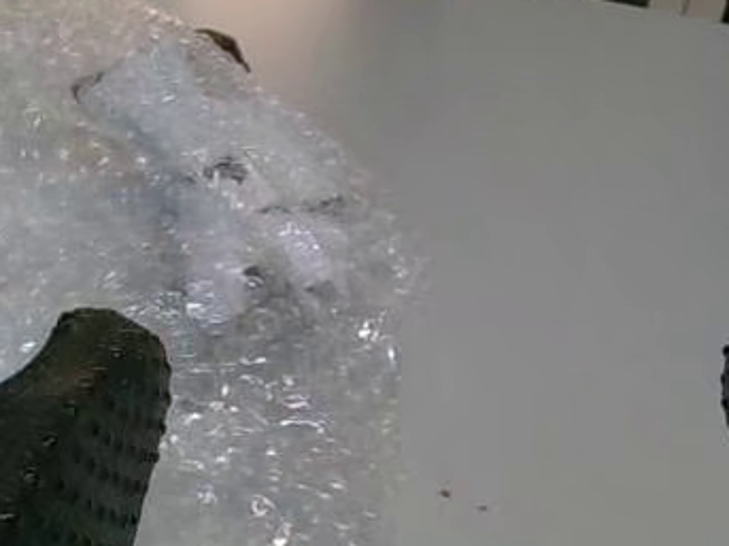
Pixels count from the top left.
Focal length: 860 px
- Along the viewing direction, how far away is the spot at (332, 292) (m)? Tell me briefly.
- That's 0.192 meters.
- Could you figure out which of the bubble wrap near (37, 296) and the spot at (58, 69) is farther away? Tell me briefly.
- I'd go with the spot at (58, 69).
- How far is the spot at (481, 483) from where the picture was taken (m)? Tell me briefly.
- 0.183 meters from the camera.
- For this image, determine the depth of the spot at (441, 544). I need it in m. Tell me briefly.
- 0.168 meters from the camera.
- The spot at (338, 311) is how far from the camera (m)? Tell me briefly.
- Depth: 0.192 meters.
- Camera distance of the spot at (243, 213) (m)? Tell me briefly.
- Depth: 0.196 meters.
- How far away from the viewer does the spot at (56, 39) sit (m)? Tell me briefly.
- The depth is 0.216 meters.
